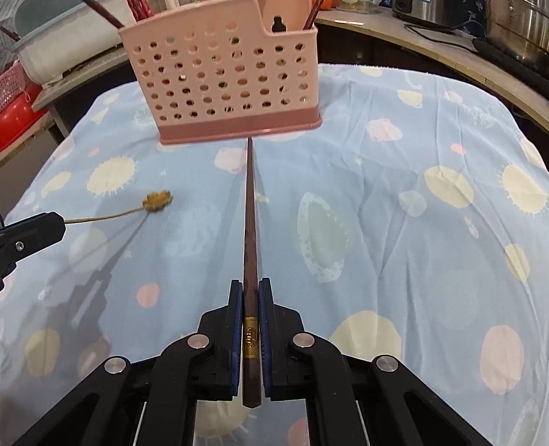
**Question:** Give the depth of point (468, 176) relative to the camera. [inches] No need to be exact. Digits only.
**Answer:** 8

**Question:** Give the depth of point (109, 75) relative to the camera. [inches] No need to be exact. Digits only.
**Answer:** 20

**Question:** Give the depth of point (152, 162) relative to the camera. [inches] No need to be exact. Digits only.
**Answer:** 10

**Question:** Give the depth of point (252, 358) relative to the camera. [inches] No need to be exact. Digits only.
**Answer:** 3

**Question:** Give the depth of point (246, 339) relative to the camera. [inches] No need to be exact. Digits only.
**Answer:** 4

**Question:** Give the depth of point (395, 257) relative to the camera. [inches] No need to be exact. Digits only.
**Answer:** 7

